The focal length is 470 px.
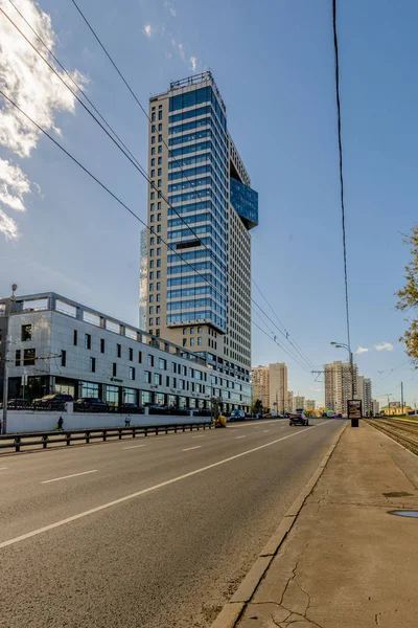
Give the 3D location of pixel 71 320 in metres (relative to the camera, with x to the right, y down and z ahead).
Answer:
(-15.47, 0.76, 53.03)

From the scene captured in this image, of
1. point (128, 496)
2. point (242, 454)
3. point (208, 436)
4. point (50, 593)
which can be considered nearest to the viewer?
point (50, 593)

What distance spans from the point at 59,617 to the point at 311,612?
2.02 metres

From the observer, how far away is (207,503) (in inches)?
326

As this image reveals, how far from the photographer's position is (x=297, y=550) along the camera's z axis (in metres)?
5.36

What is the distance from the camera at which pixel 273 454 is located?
17172mm

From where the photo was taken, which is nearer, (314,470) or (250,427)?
(314,470)

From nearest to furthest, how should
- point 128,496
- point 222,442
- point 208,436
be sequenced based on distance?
point 128,496 < point 222,442 < point 208,436

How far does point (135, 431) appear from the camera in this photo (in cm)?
3100

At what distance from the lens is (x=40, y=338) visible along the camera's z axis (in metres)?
50.1

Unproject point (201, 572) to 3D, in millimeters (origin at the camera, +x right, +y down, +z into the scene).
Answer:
(-81, 2674, 4891)

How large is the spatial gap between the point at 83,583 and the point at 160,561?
95 centimetres

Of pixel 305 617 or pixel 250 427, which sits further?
pixel 250 427

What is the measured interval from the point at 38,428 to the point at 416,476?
32.5m

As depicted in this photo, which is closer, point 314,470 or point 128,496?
point 128,496

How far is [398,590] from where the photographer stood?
4062 mm

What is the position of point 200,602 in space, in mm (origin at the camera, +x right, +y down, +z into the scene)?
(-78, 2523, 4129)

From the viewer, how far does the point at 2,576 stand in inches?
182

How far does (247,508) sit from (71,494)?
3.45 metres

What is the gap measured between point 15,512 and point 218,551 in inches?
146

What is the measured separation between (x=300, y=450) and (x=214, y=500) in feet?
37.1

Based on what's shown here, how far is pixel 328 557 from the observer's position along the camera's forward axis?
5062mm

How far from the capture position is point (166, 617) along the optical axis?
3.84 meters
